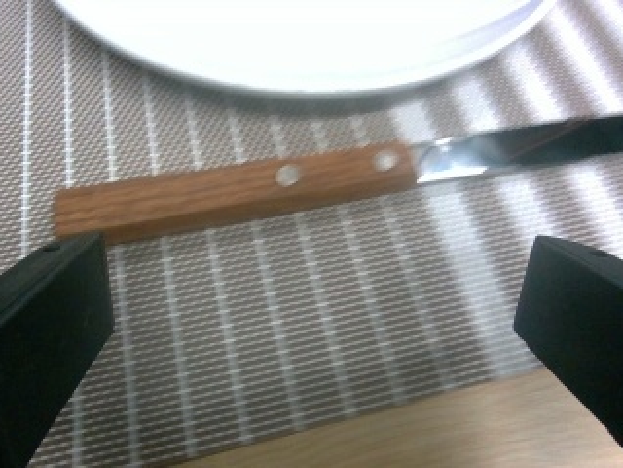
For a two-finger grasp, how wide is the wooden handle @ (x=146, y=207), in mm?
~15mm
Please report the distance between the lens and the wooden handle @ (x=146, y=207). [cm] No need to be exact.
~11cm
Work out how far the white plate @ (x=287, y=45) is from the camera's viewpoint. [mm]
~145mm
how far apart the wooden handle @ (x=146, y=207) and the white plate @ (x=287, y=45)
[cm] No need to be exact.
~8cm
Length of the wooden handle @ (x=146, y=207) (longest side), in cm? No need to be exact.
~10cm
